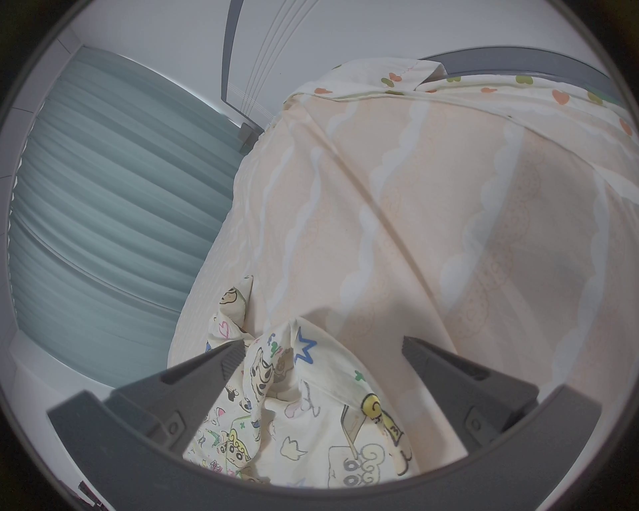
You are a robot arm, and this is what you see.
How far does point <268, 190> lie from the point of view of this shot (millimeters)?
~209 millimeters
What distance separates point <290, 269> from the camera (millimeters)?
~171 millimeters
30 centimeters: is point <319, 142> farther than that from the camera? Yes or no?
no
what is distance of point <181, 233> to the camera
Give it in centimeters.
~115.1 centimeters
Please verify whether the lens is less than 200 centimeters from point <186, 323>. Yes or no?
yes
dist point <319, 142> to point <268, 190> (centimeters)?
~9.2 centimeters
